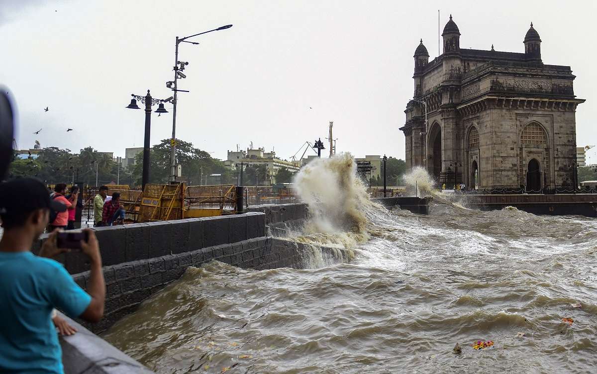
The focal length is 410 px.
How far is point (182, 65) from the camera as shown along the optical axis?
19.0 m

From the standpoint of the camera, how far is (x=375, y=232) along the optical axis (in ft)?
63.7

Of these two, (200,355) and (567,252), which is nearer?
(200,355)

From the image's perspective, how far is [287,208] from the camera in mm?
14992

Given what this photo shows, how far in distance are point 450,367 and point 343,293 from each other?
2824mm

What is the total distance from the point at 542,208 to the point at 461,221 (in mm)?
13543

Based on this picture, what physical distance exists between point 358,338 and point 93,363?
3.42 metres

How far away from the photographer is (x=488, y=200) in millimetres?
37594

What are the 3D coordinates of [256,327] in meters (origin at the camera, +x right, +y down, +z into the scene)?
(-0.56, 1.88, 5.55)

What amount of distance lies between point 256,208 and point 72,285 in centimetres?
1092

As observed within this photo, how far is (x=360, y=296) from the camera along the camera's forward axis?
7.02 meters

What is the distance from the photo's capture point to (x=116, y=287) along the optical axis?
582cm

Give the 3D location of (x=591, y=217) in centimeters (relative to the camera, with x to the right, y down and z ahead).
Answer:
(2568, 268, 3634)

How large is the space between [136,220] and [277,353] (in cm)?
1055

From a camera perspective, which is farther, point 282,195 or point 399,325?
point 282,195

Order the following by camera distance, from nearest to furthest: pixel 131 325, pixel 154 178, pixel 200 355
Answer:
pixel 200 355 < pixel 131 325 < pixel 154 178

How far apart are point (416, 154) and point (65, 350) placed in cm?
5915

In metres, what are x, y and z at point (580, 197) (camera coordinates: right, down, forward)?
(25.68, 0.97, 37.75)

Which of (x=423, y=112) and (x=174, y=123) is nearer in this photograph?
(x=174, y=123)

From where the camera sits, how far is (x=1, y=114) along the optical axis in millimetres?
1609

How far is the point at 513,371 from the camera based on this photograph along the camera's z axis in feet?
14.1

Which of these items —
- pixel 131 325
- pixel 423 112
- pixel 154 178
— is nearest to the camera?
pixel 131 325

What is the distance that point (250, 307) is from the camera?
20.6 ft
